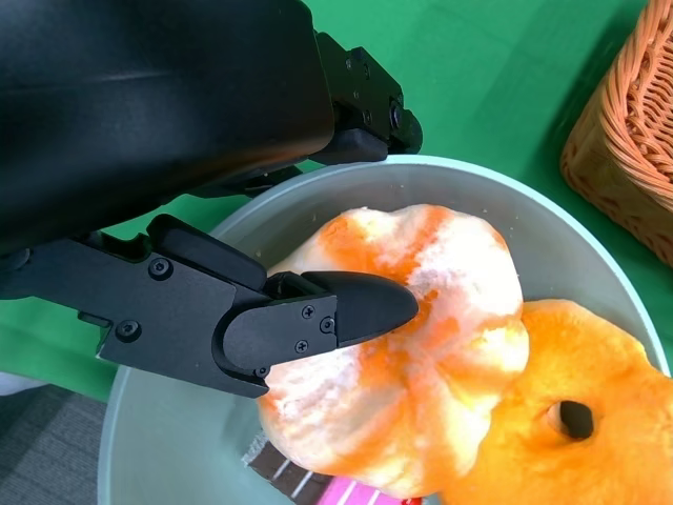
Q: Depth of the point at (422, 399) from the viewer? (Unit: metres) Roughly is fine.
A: 0.15 m
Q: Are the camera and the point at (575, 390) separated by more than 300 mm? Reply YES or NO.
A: NO
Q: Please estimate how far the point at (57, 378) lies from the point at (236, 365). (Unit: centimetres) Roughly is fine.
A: 17 cm
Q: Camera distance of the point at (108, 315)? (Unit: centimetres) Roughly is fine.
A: 9 cm
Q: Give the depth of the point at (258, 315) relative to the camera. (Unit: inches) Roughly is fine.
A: 4 in
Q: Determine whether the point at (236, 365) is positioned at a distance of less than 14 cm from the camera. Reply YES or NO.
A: YES
